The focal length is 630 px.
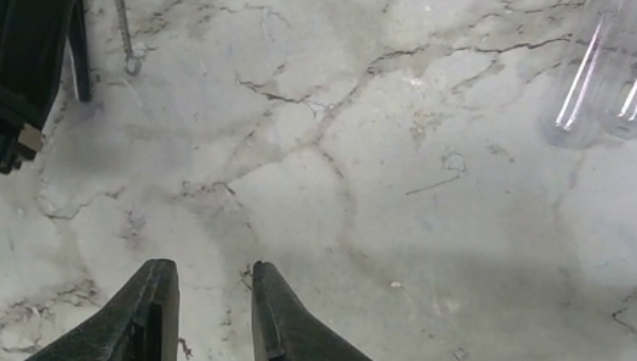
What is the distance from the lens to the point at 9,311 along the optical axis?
300 millimetres

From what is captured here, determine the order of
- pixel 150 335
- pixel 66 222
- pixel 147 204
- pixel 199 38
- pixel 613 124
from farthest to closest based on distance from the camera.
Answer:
pixel 66 222 → pixel 147 204 → pixel 199 38 → pixel 613 124 → pixel 150 335

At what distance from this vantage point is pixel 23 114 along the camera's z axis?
0.198 meters

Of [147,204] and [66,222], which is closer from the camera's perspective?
[147,204]

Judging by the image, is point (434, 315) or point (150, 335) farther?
point (434, 315)

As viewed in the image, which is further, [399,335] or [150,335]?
[399,335]

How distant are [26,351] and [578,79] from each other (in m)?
0.273

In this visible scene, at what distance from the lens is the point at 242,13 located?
220mm

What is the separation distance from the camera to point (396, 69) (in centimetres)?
19.8

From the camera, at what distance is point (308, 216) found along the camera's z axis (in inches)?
8.54

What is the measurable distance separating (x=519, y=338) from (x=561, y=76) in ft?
0.248

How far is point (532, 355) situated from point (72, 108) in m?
0.203

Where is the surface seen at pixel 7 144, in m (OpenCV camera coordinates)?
(-0.097, -0.011, 0.185)

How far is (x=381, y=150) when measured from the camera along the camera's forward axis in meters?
0.203

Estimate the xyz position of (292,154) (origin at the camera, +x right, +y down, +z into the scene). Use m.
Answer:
(-0.010, -0.009, 0.217)

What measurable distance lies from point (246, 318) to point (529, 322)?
0.100m

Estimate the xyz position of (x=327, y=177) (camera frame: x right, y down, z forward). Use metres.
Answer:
(0.002, -0.001, 0.212)

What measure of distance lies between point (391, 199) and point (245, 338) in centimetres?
8.1

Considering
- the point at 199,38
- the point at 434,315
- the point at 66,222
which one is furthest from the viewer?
the point at 66,222

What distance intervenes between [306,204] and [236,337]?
6.2 cm

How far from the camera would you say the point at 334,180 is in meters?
0.211

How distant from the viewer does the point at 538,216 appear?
184 mm

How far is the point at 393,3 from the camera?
19.6cm
